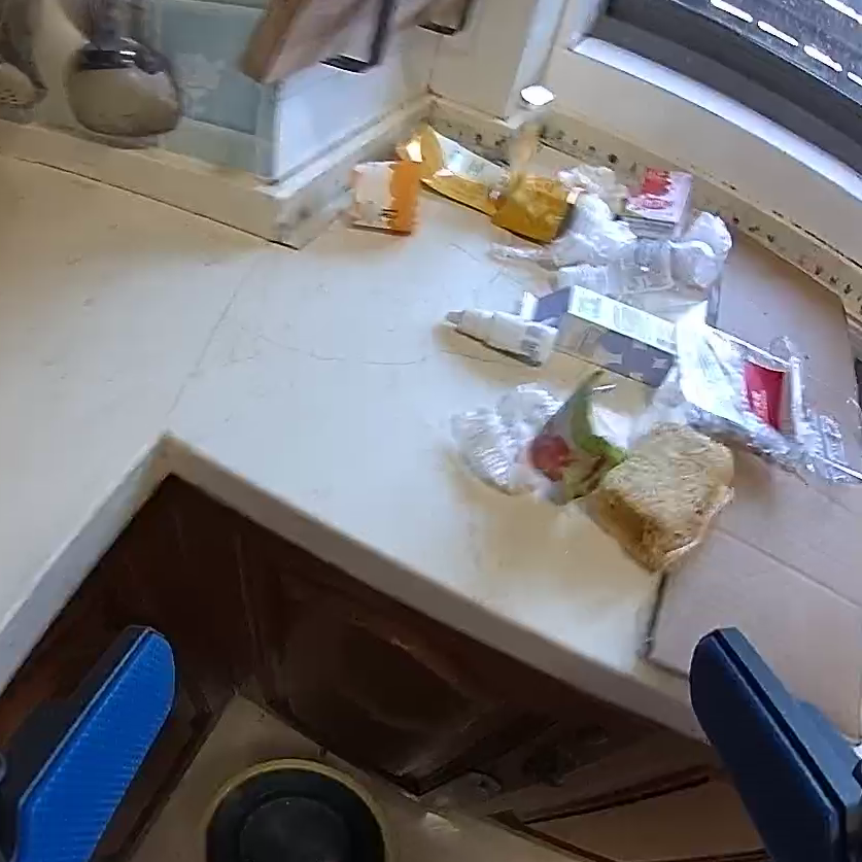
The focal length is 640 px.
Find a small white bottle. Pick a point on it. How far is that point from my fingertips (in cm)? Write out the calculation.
Where the fingertips would meet: at (422, 622), depth ≈ 13.1 cm
Small white bottle: at (501, 332), depth ≈ 41.1 cm
Forward = object depth - fingertip depth = 41.1 - 13.1 = 28.0 cm
Right of the fingertips ≈ 5.1 cm
Down from the fingertips ≈ -11.7 cm
Distance = √(forward² + right² + down²) = √(28.0² + 5.1² + (-11.7)²) = 30.8 cm
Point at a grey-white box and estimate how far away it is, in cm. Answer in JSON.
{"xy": [619, 332], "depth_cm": 41.3}
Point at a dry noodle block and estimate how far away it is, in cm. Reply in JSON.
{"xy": [665, 496], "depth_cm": 33.0}
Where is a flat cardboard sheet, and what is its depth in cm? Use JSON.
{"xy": [768, 584], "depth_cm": 34.4}
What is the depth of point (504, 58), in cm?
52.8
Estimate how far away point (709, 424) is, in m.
0.407
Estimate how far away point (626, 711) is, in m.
0.336
